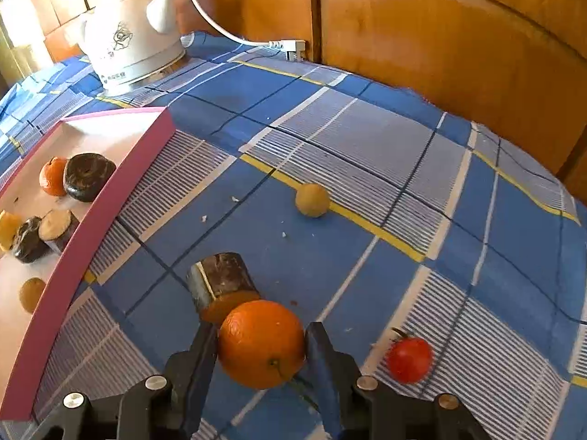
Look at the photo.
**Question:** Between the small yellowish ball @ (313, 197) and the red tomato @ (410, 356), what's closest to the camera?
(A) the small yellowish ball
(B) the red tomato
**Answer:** (B) the red tomato

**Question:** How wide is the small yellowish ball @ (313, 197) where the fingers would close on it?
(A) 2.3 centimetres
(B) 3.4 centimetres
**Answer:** (A) 2.3 centimetres

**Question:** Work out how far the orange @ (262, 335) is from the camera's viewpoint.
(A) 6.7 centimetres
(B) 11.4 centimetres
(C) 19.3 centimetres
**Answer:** (B) 11.4 centimetres

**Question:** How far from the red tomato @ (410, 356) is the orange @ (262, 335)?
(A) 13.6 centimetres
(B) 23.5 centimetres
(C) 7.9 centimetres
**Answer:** (C) 7.9 centimetres

